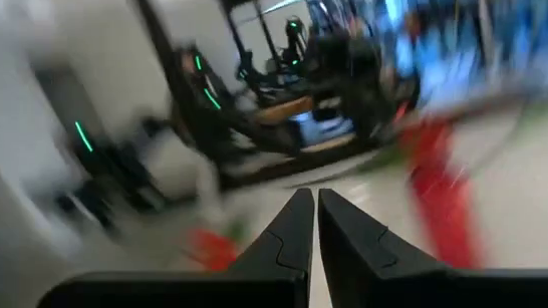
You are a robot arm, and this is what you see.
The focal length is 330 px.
the point at (540, 191) depth (from camera) ... 32.8 cm
3D distance between the point at (347, 285) and the point at (341, 203) ... 2.4 cm
far object the point at (347, 285) vs the point at (454, 209) ... the point at (454, 209)
viewer distance to the point at (492, 137) ... 45.5 cm
the point at (544, 184) depth estimate ... 33.3 cm
line length the point at (459, 162) to the point at (544, 184) ... 11.9 cm
the point at (459, 162) distance from lens ... 44.6 cm
the point at (540, 191) distance from the point at (492, 137) ... 14.6 cm
